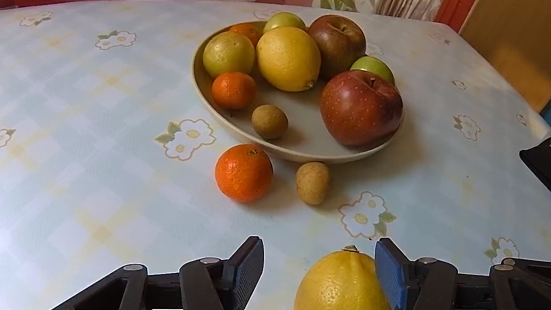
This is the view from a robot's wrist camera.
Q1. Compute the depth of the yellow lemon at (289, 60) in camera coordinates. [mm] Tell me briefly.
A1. Looks like 281 mm.

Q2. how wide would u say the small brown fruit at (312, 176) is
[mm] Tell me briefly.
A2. Approximately 23 mm.

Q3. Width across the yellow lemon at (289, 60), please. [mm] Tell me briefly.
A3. Something like 54 mm.

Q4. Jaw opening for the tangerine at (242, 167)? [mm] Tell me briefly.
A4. About 37 mm, judging by the image.

